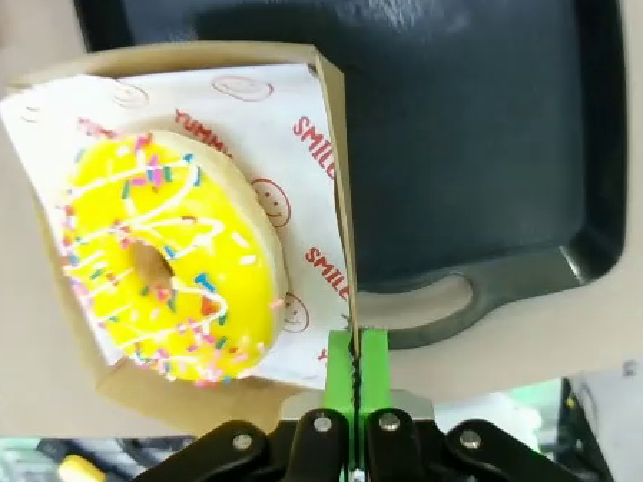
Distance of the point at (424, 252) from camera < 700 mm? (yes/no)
yes
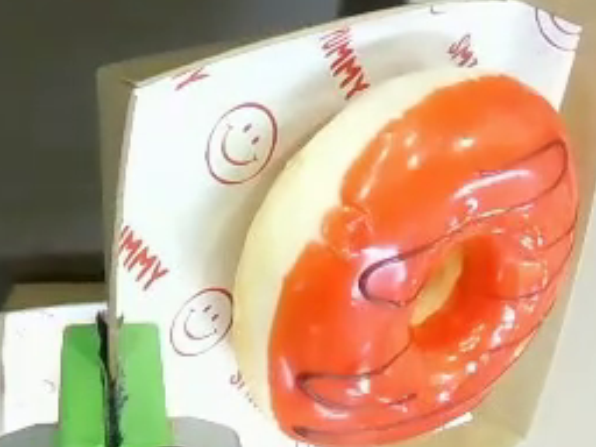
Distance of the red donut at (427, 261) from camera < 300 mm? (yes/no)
yes
